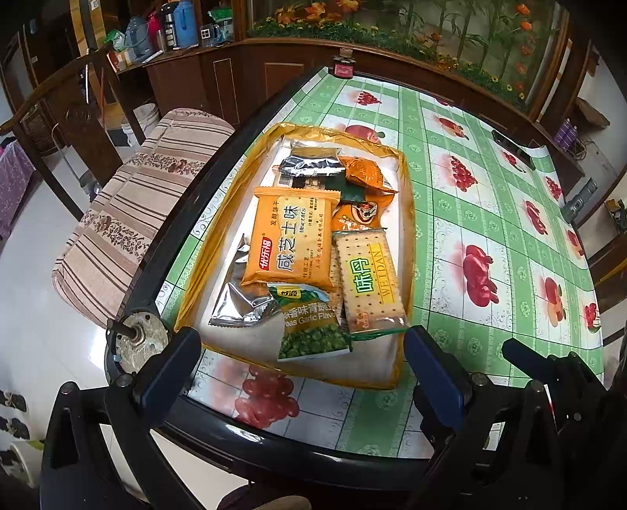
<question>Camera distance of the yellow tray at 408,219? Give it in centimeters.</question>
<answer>24.5 cm</answer>
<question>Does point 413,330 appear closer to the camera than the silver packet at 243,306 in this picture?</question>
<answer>yes</answer>
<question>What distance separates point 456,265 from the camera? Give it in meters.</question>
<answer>0.254 m</answer>
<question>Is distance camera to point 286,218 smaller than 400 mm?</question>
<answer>yes</answer>
